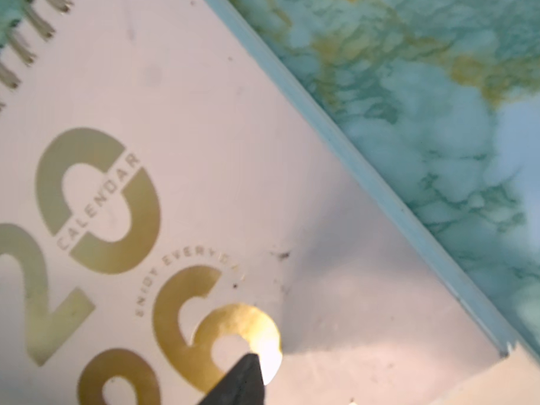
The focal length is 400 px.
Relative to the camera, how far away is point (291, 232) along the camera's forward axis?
10.6cm

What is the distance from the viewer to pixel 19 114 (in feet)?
0.43

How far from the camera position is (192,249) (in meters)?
0.12

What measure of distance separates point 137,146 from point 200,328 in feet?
0.16

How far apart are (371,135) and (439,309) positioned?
0.144ft

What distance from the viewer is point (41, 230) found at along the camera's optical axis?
0.14m

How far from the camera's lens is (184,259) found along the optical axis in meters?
0.12

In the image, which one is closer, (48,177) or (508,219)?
(508,219)

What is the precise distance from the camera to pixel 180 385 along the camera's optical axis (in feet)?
0.44

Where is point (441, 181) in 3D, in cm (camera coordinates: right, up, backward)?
(4.3, 0.4, -9.3)

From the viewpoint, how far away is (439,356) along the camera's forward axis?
0.10 m

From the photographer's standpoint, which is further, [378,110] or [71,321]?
[71,321]

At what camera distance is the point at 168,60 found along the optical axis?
0.11 meters

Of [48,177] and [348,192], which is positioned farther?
[48,177]

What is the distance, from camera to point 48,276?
14.3cm

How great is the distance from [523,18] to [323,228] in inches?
2.65

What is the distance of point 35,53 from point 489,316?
0.13 metres

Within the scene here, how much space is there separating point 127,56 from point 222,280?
5.9 centimetres

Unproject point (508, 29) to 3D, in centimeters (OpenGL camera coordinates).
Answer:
(5.4, 3.7, -7.6)

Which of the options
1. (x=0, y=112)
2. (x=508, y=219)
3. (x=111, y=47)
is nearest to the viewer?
(x=508, y=219)

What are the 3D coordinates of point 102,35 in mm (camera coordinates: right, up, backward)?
(-40, 40, -114)

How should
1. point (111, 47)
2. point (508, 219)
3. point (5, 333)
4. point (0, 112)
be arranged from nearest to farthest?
1. point (508, 219)
2. point (111, 47)
3. point (0, 112)
4. point (5, 333)

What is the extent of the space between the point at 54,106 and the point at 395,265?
98mm
